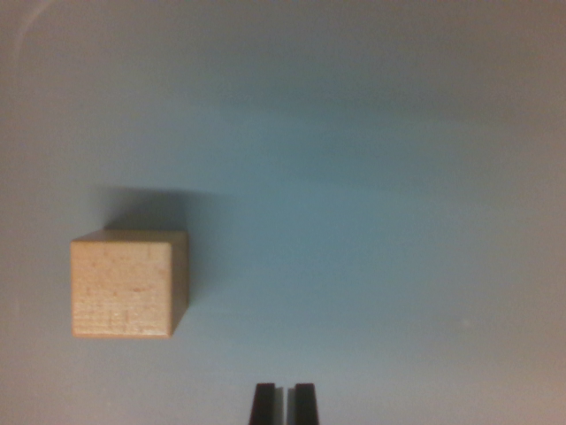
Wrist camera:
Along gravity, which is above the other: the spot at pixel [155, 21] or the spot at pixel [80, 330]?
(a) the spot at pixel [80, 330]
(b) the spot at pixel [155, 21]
a
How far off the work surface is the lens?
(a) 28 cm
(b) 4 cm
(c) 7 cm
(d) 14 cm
a
